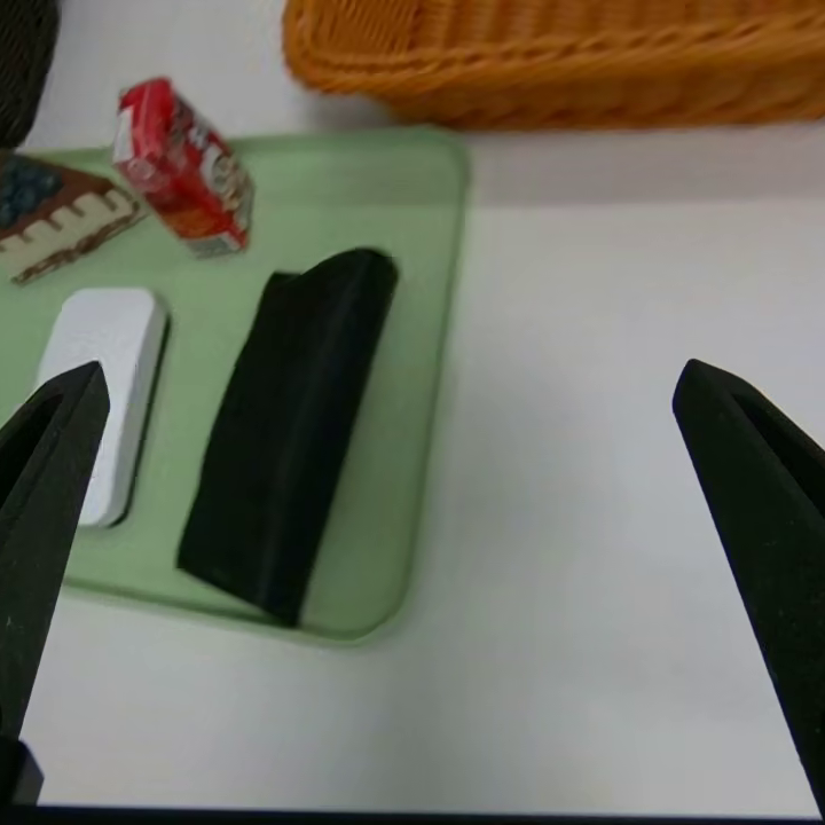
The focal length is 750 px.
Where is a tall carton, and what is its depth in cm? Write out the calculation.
Pixel: (183, 181)
Edges: (120, 98), (247, 240)
Size in pixels = √((247 - 120)² + (240 - 98)²) = 191 px
Real size ≈ 9.8 cm
Distance = focal length × real size / size in pixels = 750 × 9.8 / 191 = 38.5 cm
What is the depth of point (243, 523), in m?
0.33
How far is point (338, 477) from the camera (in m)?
0.34
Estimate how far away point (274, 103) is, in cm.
44.7
